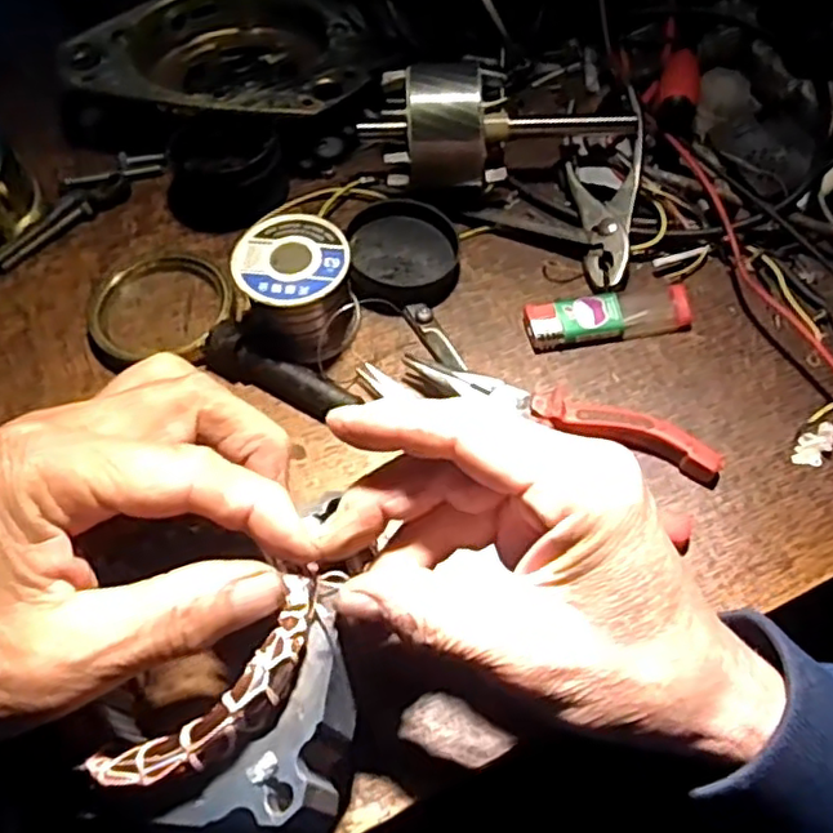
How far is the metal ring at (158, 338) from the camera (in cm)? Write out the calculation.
Opposite edges: (86, 313), (233, 313)
Real size ≈ 7.2 cm
Size in the image = 233 − 86 = 147 px
Focal length ≈ 760 px
Depth = focal length × real size / size in the image = 760 × 7.2 / 147 = 37.2 cm
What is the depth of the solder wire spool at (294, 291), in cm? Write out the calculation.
Opposite edges: (296, 213), (296, 364)
Real size ≈ 7.2 cm
Size in the image = 364 − 213 = 151 px
Depth = focal length × real size / size in the image = 760 × 7.2 / 151 = 36.2 cm
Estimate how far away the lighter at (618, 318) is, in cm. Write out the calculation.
Opposite edges: (525, 330), (689, 306)
Real size ≈ 8.4 cm
Size in the image = √((689 − 525)² + (330 − 306)²) = 166 px
Depth = focal length × real size / size in the image = 760 × 8.4 / 166 = 38.5 cm
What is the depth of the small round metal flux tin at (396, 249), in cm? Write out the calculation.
Opposite edges: (350, 256), (459, 256)
Real size ≈ 5.7 cm
Size in the image = 459 − 350 = 109 px
Depth = focal length × real size / size in the image = 760 × 5.7 / 109 = 39.7 cm
